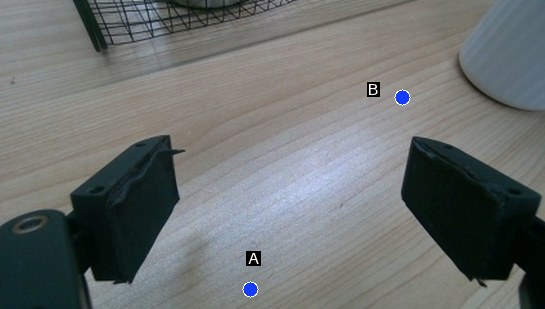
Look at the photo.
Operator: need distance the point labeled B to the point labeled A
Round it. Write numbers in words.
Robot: sixteen centimetres
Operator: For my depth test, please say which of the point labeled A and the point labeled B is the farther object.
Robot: the point labeled B
